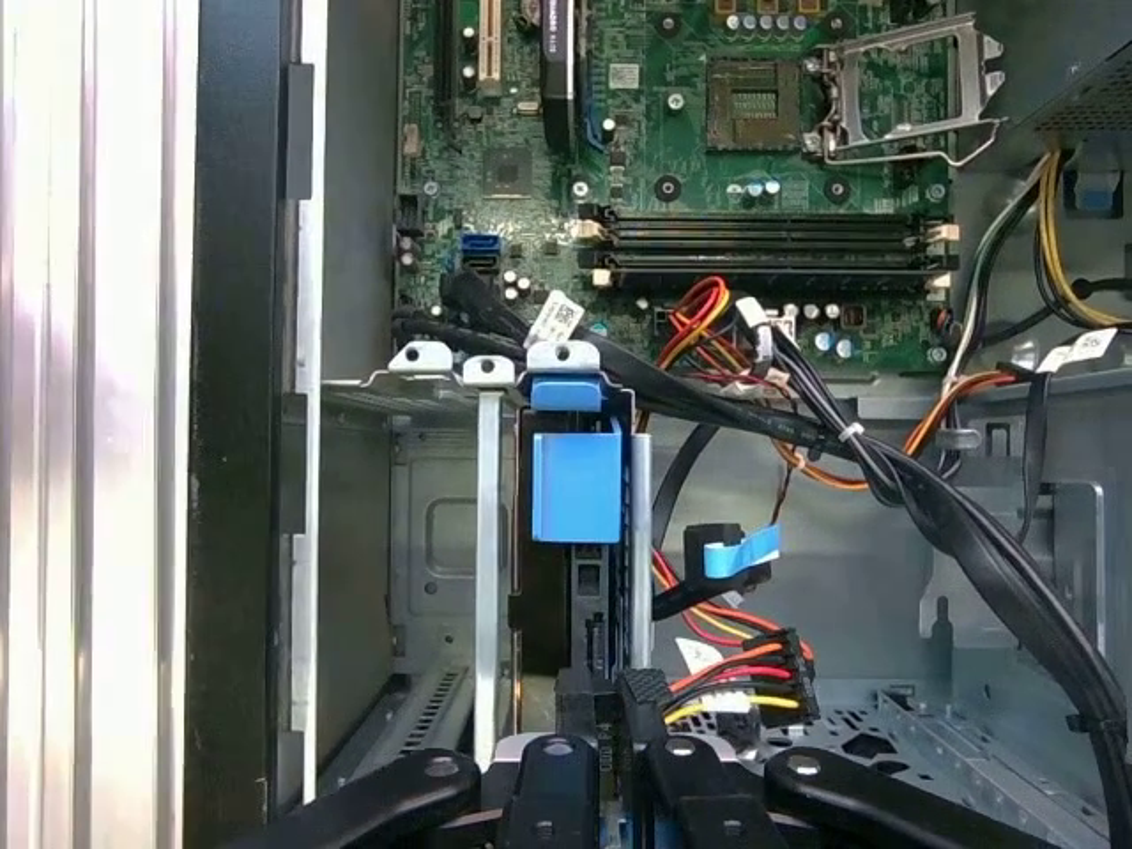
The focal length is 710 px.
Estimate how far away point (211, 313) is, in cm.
15.3
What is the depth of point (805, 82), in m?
0.309
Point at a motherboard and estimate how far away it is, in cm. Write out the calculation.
Pixel: (604, 151)
Edges: (398, 188), (950, 188)
Span in the image = 950 - 398 = 552 px
Actual span ≈ 24.3 cm
Depth = focal length × actual span / span in the image = 710 × 24.3 / 552 = 31.3 cm
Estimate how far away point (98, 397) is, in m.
0.332
